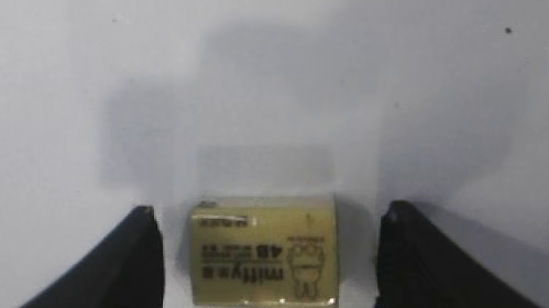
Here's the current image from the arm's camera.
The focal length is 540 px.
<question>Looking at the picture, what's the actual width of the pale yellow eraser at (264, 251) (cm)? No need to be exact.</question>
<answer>3 centimetres.</answer>
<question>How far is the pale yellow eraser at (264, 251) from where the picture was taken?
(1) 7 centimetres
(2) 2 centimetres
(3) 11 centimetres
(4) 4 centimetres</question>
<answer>(3) 11 centimetres</answer>
